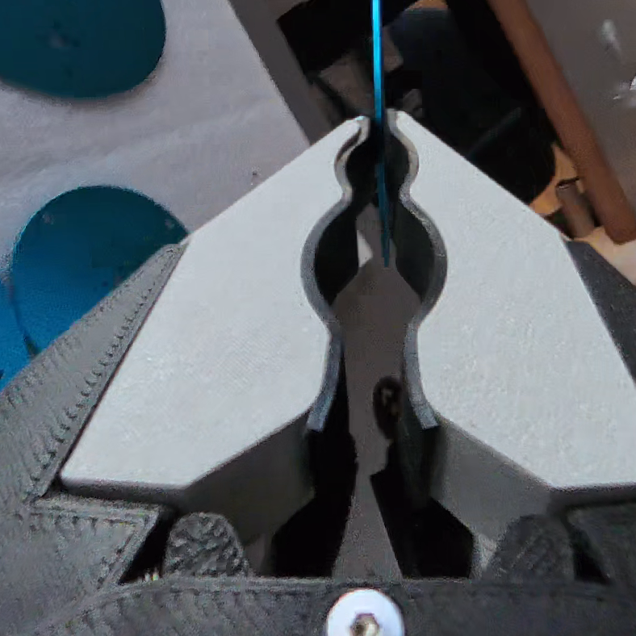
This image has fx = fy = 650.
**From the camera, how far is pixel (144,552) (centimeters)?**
6.8

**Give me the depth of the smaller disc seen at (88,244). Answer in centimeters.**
24.9

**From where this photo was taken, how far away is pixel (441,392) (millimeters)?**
76

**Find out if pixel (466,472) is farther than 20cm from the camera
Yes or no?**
No.

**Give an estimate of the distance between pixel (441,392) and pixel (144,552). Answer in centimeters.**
3.3

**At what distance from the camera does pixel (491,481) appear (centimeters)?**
7.0

